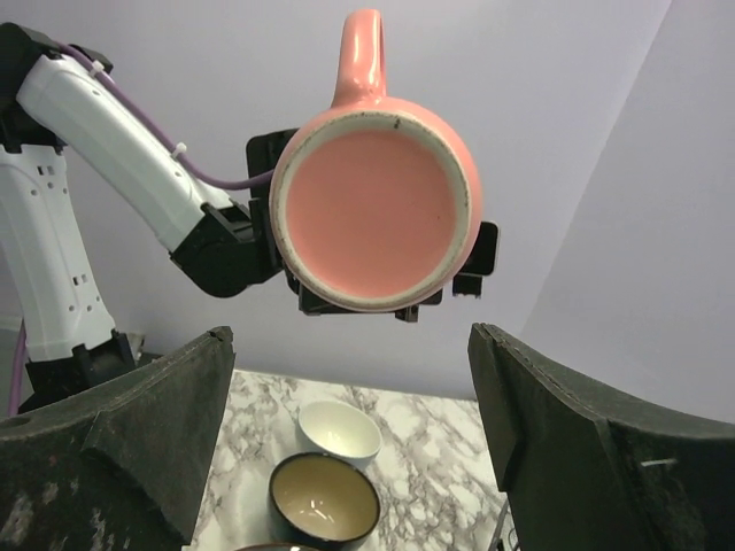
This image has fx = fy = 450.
Query: Suppose the gripper slides to the right. Is it moving toward the dark bowl @ (324,499)? Reply YES or NO.
Result: NO
Query: Moving the mug so it sits at the dark bowl @ (324,499): farther from the camera, or closer to the camera?
Result: farther
Query: To get the dark bowl @ (324,499) to the mug, which way does it have to go in the frame: down or up?
Result: up
